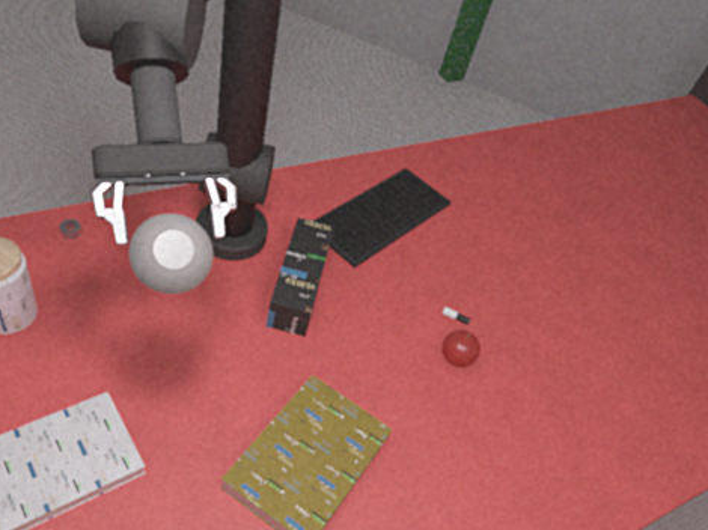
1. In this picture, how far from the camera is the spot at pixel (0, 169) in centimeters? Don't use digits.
two hundred seventeen centimetres
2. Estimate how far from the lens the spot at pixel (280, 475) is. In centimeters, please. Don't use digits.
eighty-eight centimetres
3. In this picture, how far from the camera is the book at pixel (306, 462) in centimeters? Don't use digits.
ninety centimetres
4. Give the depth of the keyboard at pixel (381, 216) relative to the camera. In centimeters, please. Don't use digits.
one hundred twenty-nine centimetres
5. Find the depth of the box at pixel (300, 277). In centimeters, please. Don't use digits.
one hundred seven centimetres
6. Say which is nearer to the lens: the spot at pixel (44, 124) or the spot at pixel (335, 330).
the spot at pixel (335, 330)
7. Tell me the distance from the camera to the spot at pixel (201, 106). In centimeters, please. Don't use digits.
two hundred sixty-two centimetres
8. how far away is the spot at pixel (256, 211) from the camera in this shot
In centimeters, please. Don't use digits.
one hundred twenty centimetres
